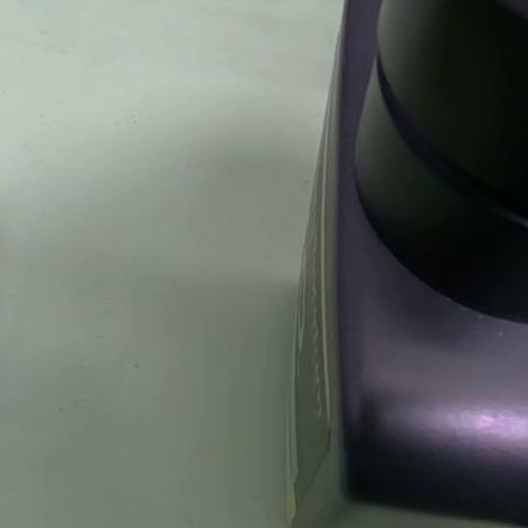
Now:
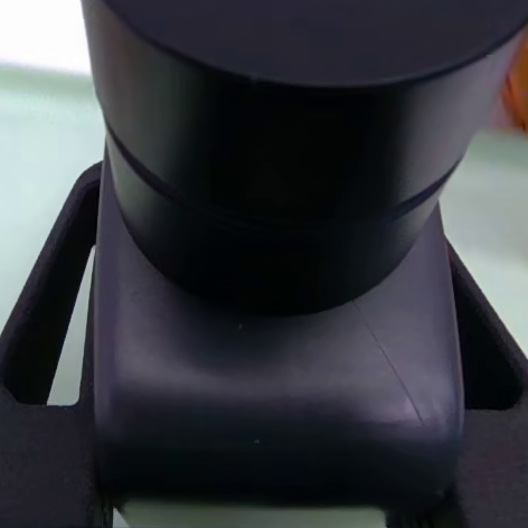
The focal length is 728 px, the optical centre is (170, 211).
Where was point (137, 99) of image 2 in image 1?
on the gripper
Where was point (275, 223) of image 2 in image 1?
on the gripper
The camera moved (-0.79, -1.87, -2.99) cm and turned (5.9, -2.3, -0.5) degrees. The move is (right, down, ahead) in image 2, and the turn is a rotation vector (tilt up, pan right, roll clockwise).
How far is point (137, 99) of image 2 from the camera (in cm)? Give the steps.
Same point in image 1: it moves with the camera, so can't triangulate
Depth by eye ≈ 5.5 cm
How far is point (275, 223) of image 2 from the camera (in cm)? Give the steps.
Same point in image 1: it moves with the camera, so can't triangulate
Depth by eye ≈ 6.0 cm
